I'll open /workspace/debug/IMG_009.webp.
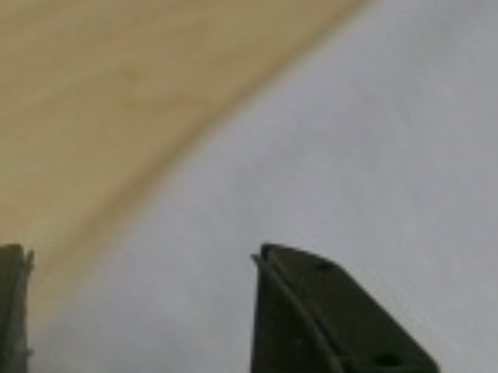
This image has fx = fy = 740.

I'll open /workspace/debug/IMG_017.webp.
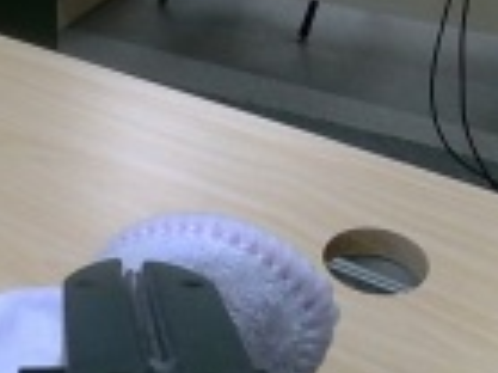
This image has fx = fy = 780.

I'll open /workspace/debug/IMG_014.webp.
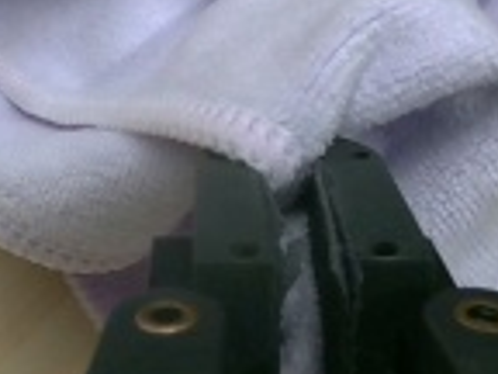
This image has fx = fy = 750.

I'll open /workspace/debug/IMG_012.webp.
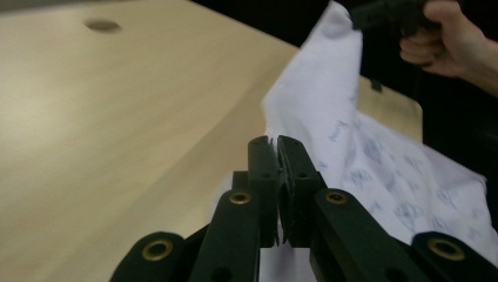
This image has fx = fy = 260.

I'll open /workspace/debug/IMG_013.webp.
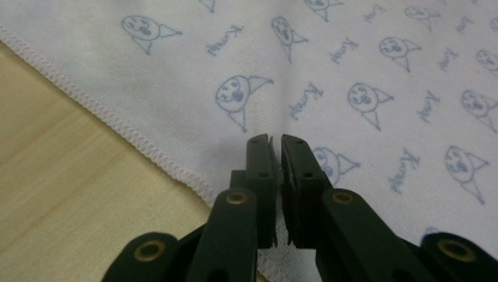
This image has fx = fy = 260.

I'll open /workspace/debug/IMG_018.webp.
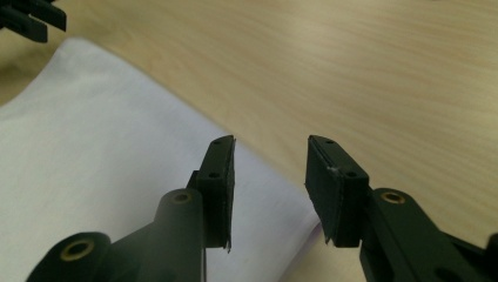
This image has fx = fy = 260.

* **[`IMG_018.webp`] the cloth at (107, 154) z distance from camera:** 0.233 meters.
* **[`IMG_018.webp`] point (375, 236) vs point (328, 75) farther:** Point (328, 75).
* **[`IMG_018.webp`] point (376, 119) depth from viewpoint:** 0.199 meters.
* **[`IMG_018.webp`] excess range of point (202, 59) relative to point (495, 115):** 0.105 meters.
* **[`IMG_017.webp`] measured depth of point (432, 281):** 0.399 meters.
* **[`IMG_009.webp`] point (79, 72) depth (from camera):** 0.209 meters.
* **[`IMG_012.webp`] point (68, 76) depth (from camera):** 0.302 meters.
